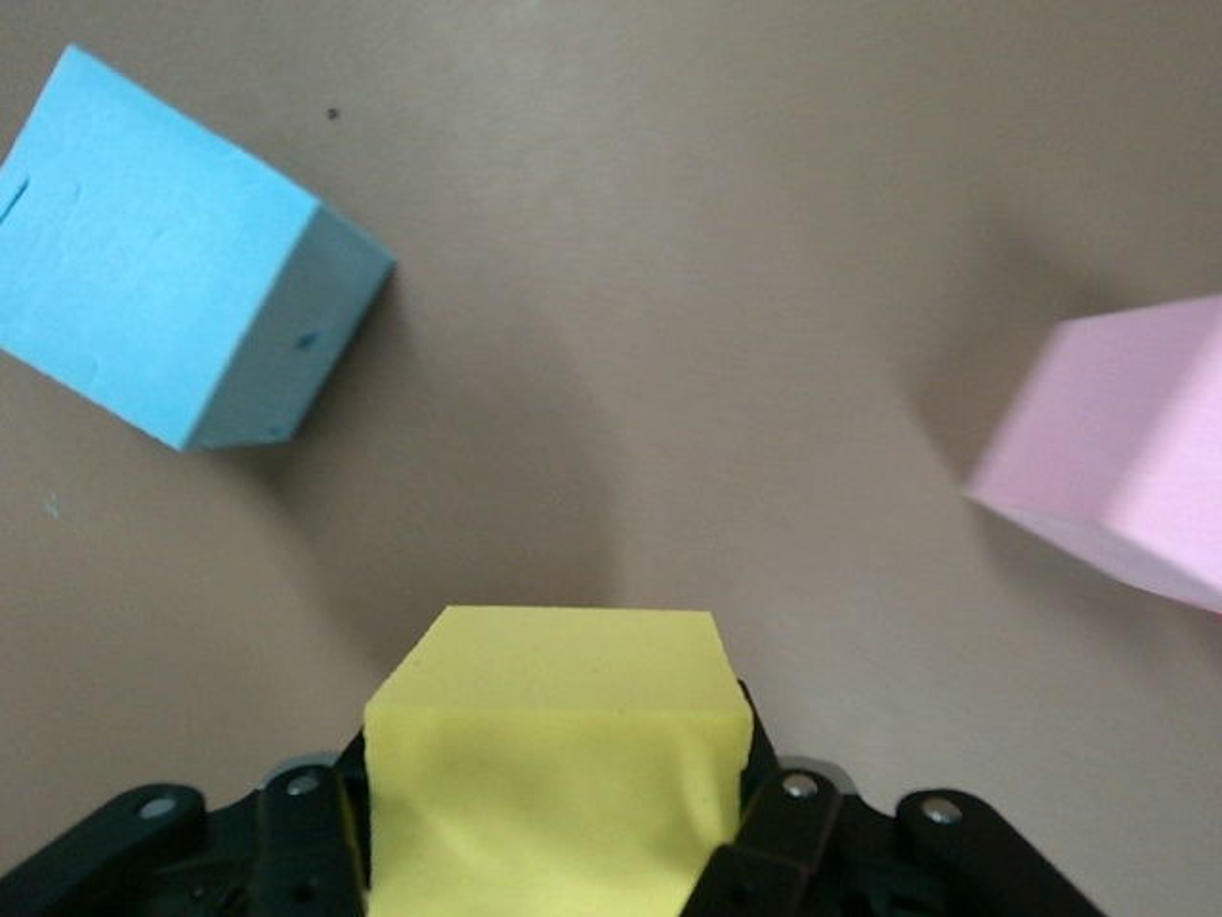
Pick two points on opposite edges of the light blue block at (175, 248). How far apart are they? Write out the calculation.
Actual size ~ 6.0 cm
Edges: (87, 396), (236, 147)
Apparent size = sqrt((236 - 87)**2 + (396 - 147)**2) = 290 px
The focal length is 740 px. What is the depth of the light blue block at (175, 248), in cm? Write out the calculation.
Distance = focal length * actual size / apparent size = 740 * 6.0 / 290 = 15.3 cm
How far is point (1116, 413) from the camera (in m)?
0.182
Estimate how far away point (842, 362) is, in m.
0.218
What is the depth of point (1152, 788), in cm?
23.4
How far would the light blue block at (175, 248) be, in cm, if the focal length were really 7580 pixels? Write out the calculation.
Distance = focal length * actual size / apparent size = 7580 * 6.0 / 290 = 156.8 cm
